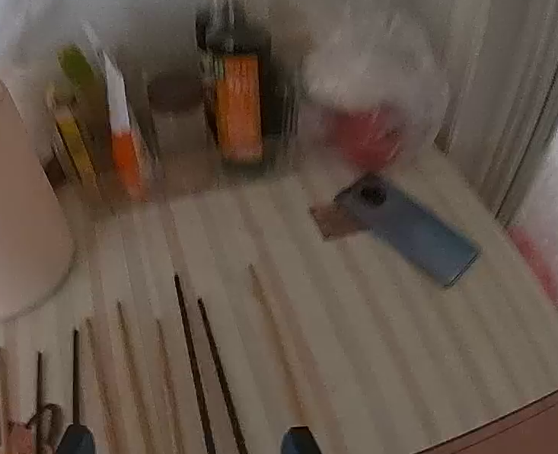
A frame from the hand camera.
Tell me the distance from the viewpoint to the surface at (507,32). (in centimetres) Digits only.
48.1

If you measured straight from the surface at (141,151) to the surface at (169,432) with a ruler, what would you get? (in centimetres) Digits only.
26.9

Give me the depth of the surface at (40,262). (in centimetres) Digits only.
38.1

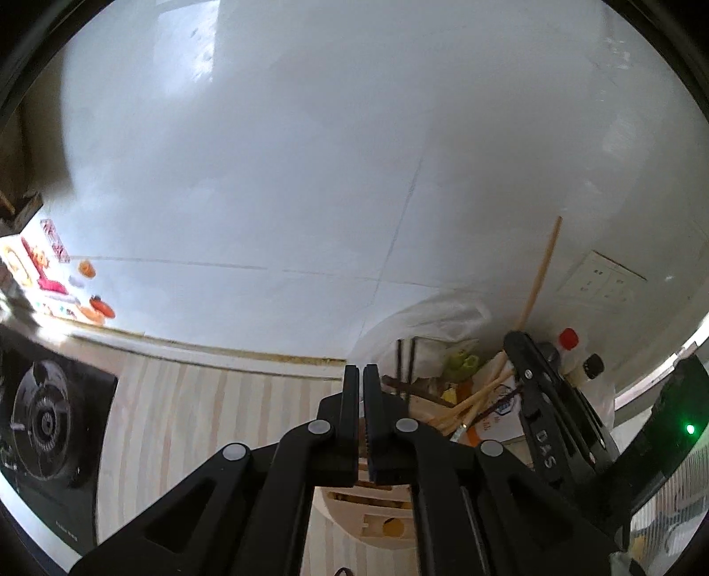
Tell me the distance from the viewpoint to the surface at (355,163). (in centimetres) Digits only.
18.6

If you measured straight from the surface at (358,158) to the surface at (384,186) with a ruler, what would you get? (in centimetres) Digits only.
3.2

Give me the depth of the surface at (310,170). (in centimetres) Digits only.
18.9

